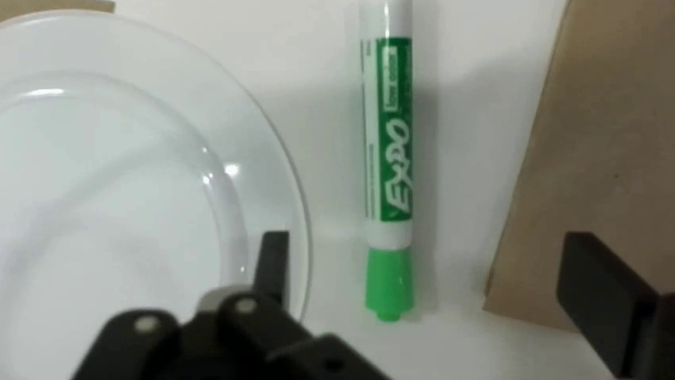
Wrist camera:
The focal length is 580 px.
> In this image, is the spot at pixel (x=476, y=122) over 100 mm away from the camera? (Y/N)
Y
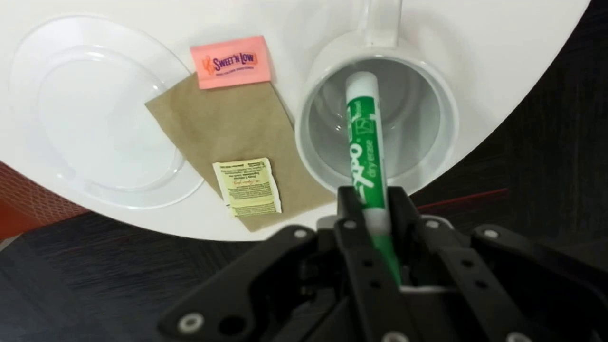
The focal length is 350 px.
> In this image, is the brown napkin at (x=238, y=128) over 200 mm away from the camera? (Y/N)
Y
